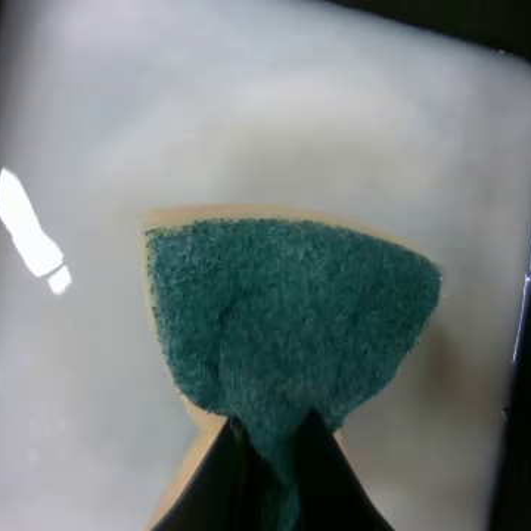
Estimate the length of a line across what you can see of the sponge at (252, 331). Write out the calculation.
Physical size ~ 5.2 cm
Edges: (147, 261), (359, 403)
Size in pixels = sqrt((359 - 147)**2 + (403 - 261)**2) = 255 px
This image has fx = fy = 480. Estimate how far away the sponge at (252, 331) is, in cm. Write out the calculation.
Distance from the camera = focal length * physical size / size in pixels = 480 * 5.2 / 255 = 9.8 cm
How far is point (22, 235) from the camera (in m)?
0.133
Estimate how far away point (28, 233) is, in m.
0.133
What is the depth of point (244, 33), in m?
0.143
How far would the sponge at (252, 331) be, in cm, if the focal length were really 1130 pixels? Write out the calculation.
Distance from the camera = focal length * physical size / size in pixels = 1130 * 5.2 / 255 = 23.0 cm
